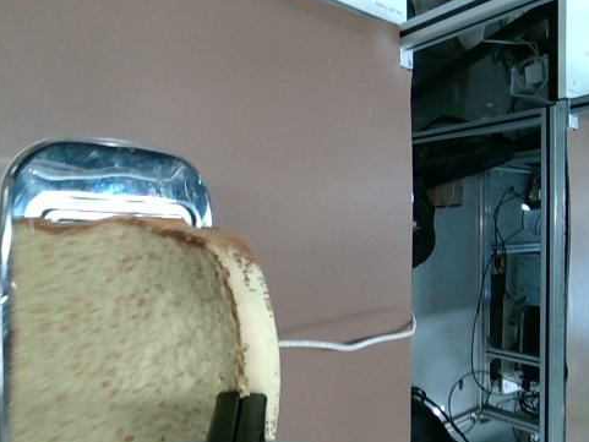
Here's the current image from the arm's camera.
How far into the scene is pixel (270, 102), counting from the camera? Approx. 631 millimeters
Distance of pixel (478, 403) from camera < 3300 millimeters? Yes
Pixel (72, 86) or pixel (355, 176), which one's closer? Pixel (72, 86)
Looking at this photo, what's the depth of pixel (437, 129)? Approx. 1631 millimeters
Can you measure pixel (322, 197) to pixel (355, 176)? Approx. 75 millimeters
